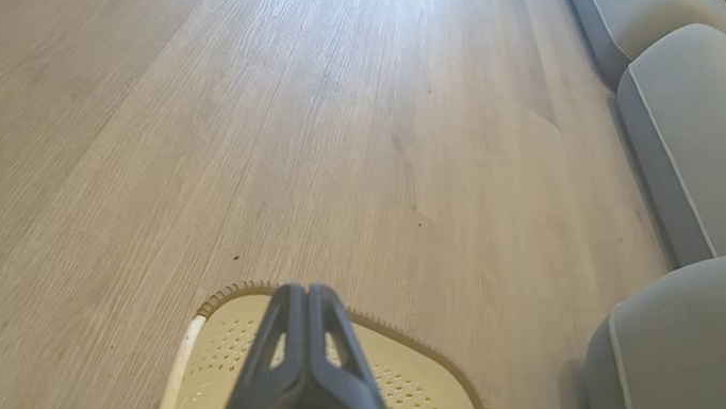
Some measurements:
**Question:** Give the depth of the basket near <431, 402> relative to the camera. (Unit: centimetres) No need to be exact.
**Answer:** ~52 centimeters

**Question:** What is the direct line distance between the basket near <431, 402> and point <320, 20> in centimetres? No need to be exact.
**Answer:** ~87 centimeters

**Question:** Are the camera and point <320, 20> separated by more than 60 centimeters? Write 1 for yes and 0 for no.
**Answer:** 1

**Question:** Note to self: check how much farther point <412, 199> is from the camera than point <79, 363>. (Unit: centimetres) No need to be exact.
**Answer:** ~44 centimeters

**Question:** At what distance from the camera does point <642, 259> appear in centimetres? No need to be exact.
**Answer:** ~124 centimeters

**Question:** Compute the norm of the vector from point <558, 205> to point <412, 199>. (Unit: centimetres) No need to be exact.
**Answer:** ~44 centimeters

